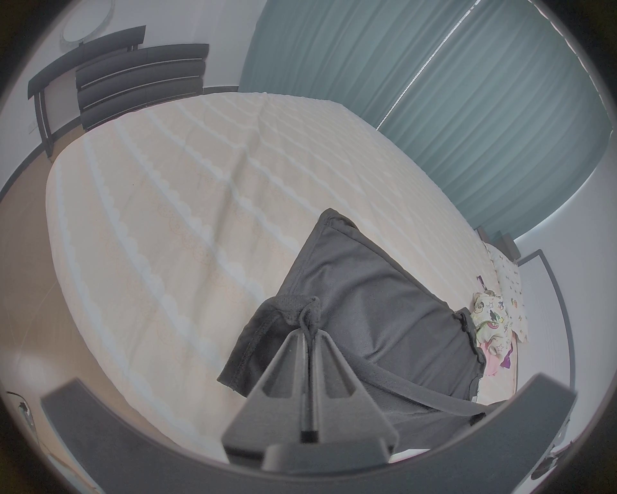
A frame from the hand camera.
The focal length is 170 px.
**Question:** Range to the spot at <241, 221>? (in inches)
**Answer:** 8.1 in.

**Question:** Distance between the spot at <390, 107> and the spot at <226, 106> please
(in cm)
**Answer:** 133.4 cm.

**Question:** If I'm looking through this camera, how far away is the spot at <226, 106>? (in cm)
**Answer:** 34.5 cm.

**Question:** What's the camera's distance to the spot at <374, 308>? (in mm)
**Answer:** 212 mm.

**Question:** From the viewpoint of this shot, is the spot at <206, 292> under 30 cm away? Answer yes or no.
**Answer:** Yes.

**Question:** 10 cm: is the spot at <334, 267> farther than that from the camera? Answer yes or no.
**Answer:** Yes.

